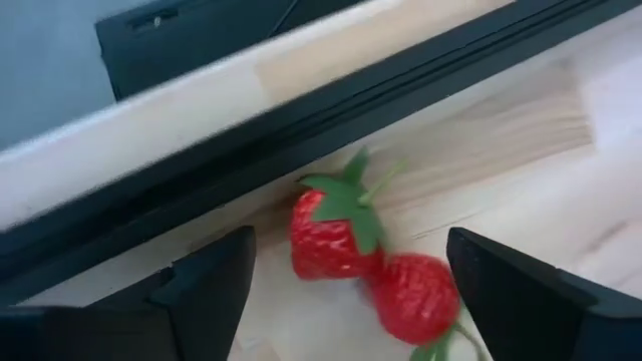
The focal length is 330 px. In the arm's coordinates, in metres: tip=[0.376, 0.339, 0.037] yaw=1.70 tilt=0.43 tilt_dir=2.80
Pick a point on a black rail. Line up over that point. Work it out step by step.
Black rail: at (331, 114)
Going straight down, the gripper lands at: (354, 240)
Offset right in the picture ≈ -0.010 m
Offset up in the picture ≈ 0.040 m
Picture right, in the arm's axes = (cos(yaw), sin(yaw)) = (cos(1.70), sin(1.70)) = (-0.129, 0.992)
Picture up, in the arm's axes = (-sin(yaw), cos(yaw)) = (-0.992, -0.129)
Move = offset right × picture right + offset up × picture up = -0.010 × (-0.129, 0.992) + 0.040 × (-0.992, -0.129) = (-0.038, -0.015) m
Goal = tip + move = (0.376, 0.339) + (-0.038, -0.015) = (0.338, 0.324) m
Length of the move = √((-0.038)² + (-0.015)²) = 0.041 m
Lined up before moving (within 0.02 m)? 0.041 ≥ 0.02, so no
